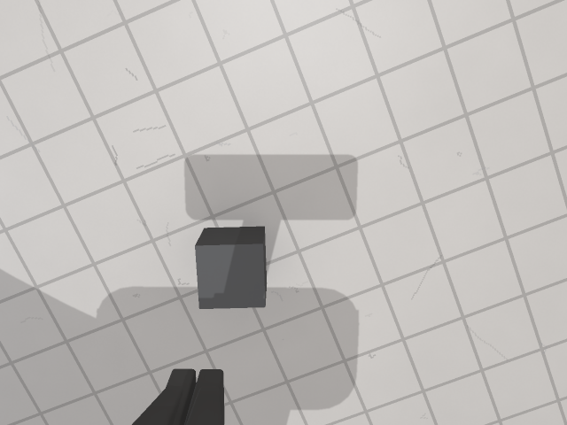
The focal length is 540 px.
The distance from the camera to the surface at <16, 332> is 25 cm.
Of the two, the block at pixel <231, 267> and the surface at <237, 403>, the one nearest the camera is the block at pixel <231, 267>.
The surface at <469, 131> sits 23 cm from the camera.
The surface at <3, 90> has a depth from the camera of 22 cm.
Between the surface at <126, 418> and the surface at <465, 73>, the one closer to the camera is the surface at <465, 73>.
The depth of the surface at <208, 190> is 24 cm.
